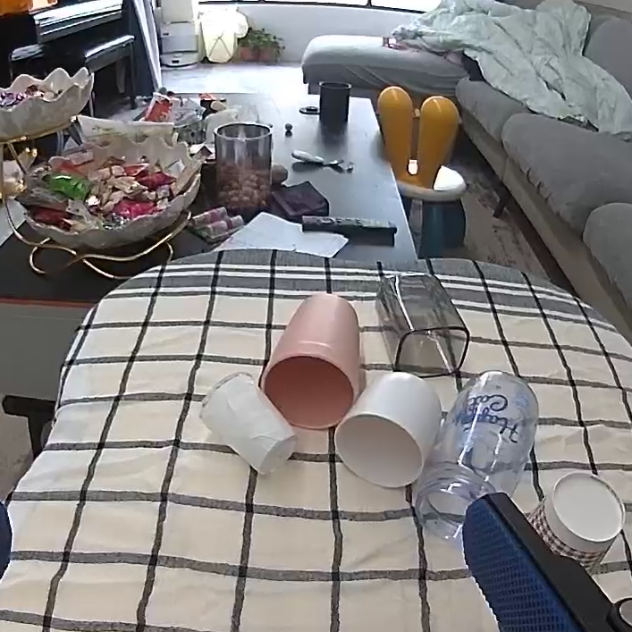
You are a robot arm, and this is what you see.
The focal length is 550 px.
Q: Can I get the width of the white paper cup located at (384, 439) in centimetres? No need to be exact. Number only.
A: 6
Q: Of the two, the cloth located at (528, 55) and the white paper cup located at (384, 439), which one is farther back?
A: cloth
